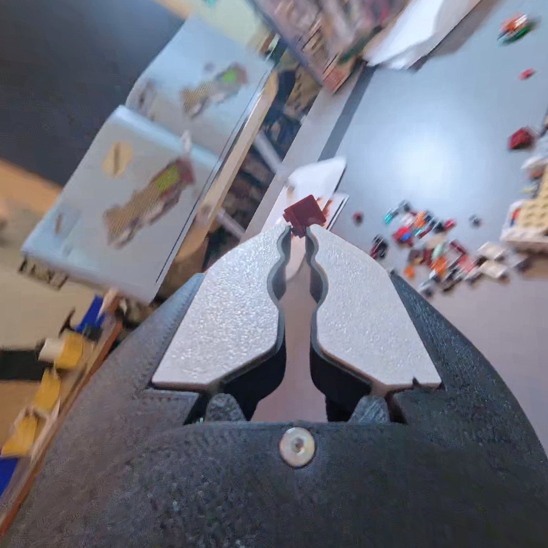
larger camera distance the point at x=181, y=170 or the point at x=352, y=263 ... the point at x=181, y=170
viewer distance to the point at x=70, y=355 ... 73 inches
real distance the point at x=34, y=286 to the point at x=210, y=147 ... 179 inches
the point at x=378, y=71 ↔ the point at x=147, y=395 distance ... 25 inches
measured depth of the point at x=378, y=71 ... 19 inches
